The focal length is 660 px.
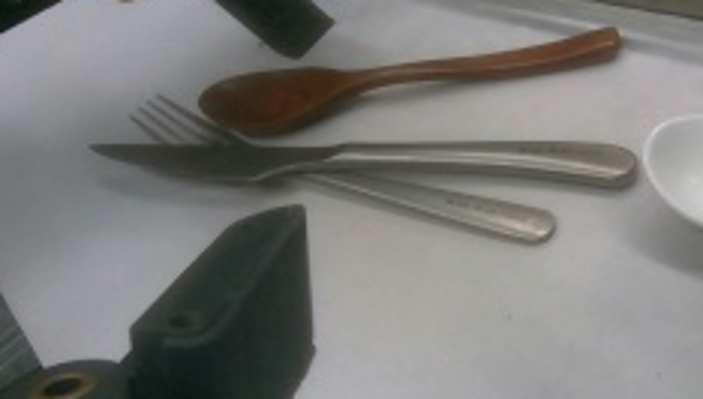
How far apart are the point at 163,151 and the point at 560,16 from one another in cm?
18.0

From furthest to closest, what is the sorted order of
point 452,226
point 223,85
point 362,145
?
point 223,85 → point 362,145 → point 452,226

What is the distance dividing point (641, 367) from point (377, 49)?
0.206 meters

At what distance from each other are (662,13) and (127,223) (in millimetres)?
238

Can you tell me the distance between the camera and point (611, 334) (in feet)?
0.544

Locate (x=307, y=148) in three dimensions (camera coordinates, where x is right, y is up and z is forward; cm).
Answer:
(-1.6, 2.0, 26.1)

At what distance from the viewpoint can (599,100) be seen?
23.2 centimetres

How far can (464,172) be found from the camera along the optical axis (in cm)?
22.9

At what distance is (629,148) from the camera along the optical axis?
0.210 m

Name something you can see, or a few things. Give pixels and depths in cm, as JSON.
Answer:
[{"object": "wooden spoon", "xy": [392, 76], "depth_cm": 28.1}]

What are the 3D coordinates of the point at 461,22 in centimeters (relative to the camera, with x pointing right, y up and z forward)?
(5.3, 8.4, 30.6)

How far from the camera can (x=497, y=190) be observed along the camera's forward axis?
0.218m

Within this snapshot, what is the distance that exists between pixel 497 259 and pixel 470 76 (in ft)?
0.321

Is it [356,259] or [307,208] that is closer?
[356,259]

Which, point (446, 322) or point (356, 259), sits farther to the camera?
point (356, 259)

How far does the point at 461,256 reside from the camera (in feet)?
0.675

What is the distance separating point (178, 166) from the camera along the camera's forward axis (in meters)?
0.280

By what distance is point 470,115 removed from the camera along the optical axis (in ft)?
0.834
